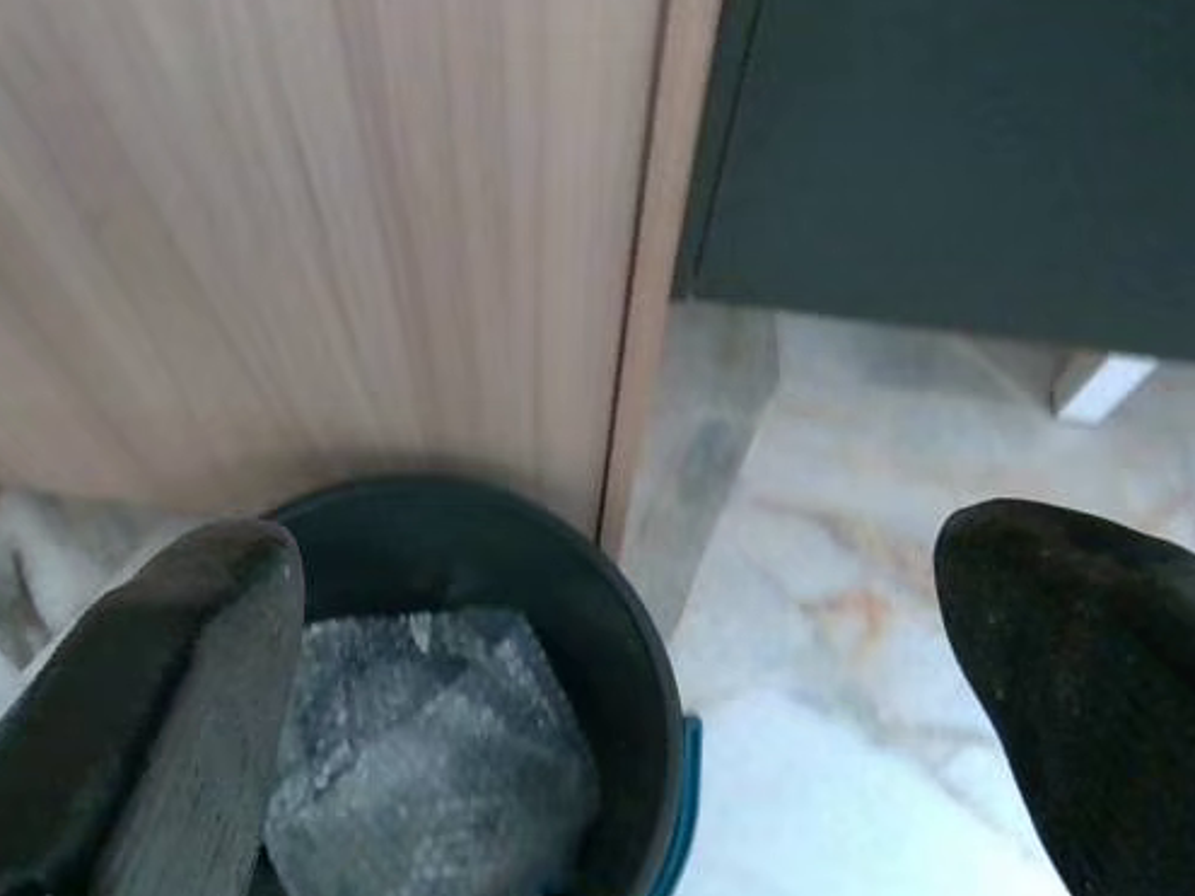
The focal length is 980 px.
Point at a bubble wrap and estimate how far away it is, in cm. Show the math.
Pixel: (430, 807)
Edge pixels: (272, 857), (570, 707)
Size in pixels = sqrt((570 - 272)^2 + (857 - 707)^2) = 334 px
Physical size: about 20.7 cm
Depth = focal length * physical size / size in pixels = 980 * 20.7 / 334 = 60.7 cm
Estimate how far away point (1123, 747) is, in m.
0.07
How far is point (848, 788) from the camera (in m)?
0.72
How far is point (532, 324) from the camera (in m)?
0.45
